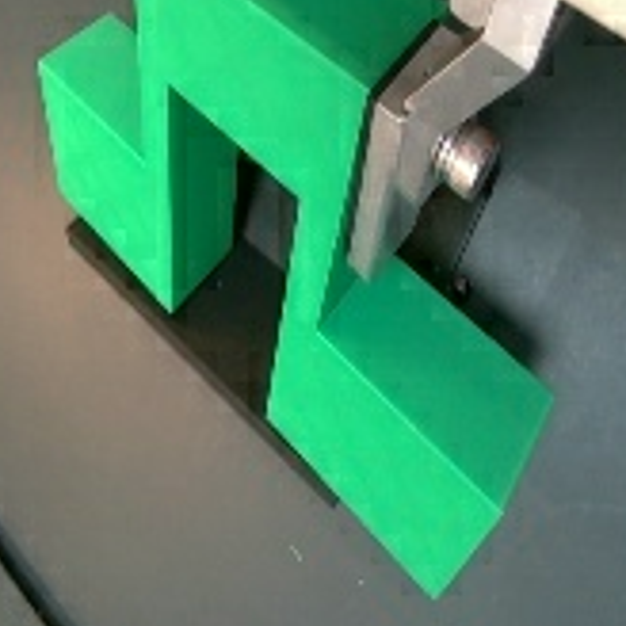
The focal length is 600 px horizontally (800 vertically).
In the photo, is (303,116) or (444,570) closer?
(303,116)

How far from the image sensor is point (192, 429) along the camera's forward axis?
0.798 feet

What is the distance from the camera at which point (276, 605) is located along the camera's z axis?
237 mm

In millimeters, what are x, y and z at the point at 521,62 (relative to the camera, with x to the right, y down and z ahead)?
(33, -30, 97)

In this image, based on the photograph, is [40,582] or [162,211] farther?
[40,582]

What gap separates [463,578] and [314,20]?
0.499 feet

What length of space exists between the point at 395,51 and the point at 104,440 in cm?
20.2

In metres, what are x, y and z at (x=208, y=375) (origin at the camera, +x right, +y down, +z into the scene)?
(-0.035, 0.015, 0.194)

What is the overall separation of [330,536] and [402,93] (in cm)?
15.0

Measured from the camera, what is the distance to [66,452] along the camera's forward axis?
272 mm

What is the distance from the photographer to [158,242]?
179mm

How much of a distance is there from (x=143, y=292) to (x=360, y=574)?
10.9 centimetres

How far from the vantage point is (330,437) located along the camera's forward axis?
16.5 cm

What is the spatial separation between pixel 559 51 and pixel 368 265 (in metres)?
0.092

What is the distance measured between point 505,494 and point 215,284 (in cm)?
10.9

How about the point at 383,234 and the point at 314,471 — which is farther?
the point at 314,471

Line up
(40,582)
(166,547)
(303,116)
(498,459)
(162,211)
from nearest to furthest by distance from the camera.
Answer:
(303,116) → (498,459) → (162,211) → (166,547) → (40,582)

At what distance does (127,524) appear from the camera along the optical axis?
262 mm

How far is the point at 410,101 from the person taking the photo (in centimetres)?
10.4

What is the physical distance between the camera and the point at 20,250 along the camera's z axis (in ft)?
0.886

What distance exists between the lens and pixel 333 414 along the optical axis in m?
0.160

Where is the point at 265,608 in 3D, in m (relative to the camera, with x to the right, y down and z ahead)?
(-0.019, 0.087, 0.240)

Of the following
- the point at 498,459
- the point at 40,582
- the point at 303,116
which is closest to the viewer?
the point at 303,116
